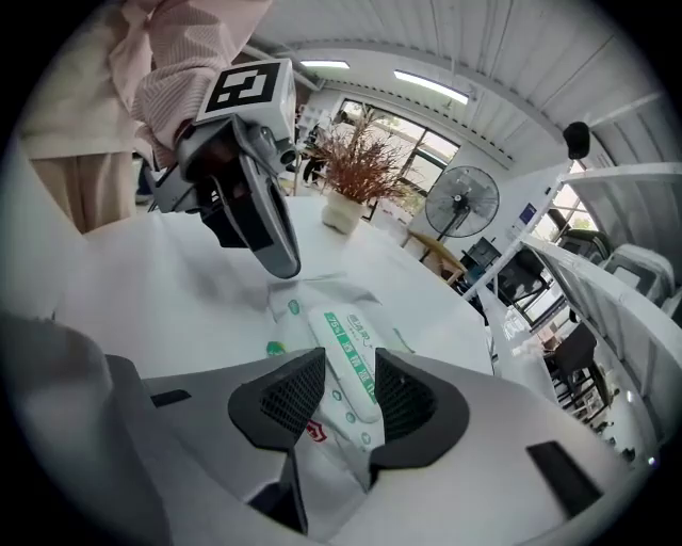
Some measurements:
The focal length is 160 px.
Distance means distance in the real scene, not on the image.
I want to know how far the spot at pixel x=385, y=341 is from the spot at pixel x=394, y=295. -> 14.3 centimeters.
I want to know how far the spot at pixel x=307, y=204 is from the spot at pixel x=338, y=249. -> 20.0 centimeters.
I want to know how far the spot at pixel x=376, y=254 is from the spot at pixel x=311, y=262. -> 18.3 centimeters.
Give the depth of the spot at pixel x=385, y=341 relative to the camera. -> 15.4 centimeters.
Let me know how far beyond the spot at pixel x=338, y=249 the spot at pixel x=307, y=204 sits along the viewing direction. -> 10.4 centimeters.
